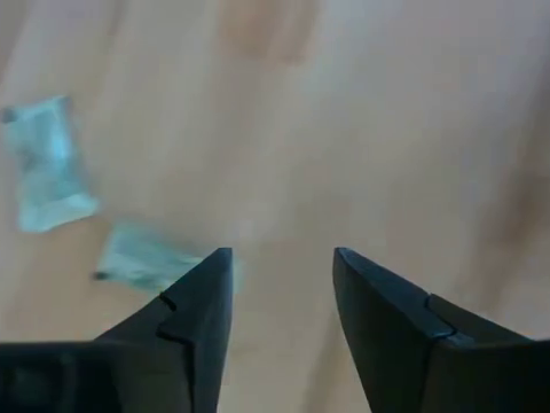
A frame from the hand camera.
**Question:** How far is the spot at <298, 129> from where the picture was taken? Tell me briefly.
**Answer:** 162 mm from the camera.

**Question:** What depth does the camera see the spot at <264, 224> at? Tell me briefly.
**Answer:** 159 mm or so.

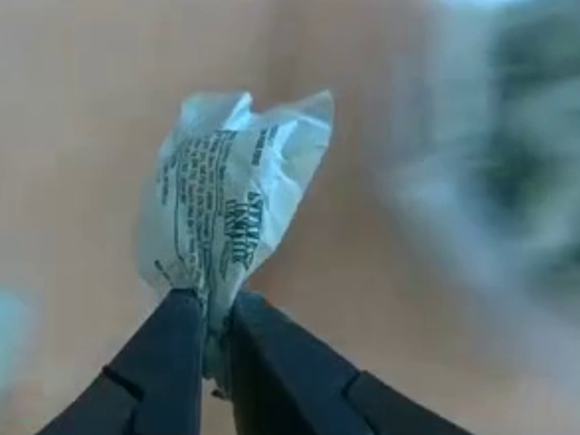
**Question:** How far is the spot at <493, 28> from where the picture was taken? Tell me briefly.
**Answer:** 141 mm from the camera.

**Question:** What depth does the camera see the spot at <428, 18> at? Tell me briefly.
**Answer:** 189 mm or so.

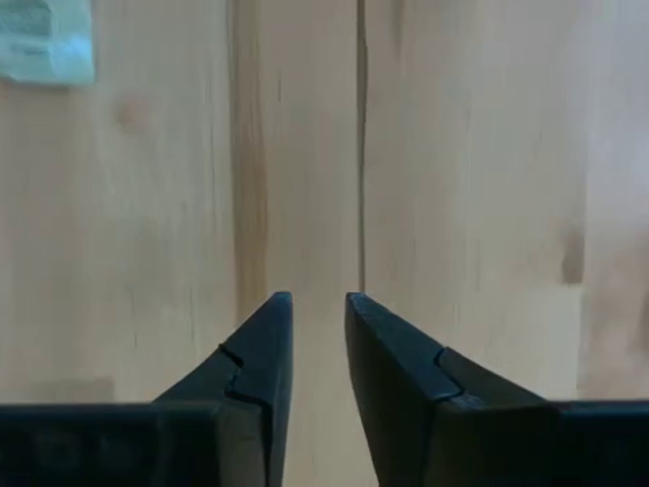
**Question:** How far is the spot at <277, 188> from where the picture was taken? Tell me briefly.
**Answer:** 149 mm from the camera.

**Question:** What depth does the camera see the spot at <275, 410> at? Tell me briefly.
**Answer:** 63 mm or so.

